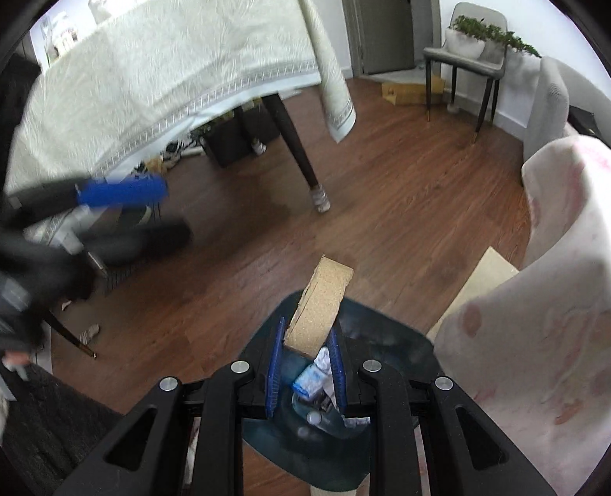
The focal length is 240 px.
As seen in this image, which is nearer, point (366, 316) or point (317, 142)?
point (366, 316)

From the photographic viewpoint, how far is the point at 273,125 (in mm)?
1086

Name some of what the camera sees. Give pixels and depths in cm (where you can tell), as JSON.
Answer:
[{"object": "dark teal plastic bin", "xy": [388, 347]}, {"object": "tan cork-like block", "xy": [320, 304], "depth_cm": 10.8}]

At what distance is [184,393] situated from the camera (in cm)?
6.3

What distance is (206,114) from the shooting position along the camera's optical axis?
33.9 centimetres

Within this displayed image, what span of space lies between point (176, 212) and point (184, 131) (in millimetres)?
726

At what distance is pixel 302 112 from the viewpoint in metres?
1.329

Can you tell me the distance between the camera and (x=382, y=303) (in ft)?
1.841

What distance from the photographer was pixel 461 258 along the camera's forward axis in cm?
58.2

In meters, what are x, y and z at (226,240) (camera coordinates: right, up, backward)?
(-0.269, 0.027, -0.784)

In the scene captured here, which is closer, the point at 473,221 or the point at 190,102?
the point at 190,102

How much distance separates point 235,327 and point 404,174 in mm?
782

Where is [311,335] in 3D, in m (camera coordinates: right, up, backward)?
(0.003, -0.039, -0.102)

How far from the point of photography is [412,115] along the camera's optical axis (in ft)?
3.677

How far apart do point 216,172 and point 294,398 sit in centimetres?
102.3

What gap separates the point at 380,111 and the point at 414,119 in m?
0.217

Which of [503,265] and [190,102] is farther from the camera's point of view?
[503,265]

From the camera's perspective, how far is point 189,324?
625 millimetres
